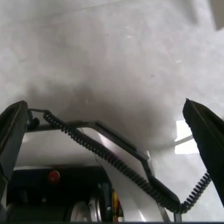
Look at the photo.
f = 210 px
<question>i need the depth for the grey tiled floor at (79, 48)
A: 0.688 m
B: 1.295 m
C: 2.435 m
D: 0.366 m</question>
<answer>A</answer>
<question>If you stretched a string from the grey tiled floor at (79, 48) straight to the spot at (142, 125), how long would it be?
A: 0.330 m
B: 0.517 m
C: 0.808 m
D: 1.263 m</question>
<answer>A</answer>
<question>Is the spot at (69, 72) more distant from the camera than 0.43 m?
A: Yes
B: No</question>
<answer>A</answer>
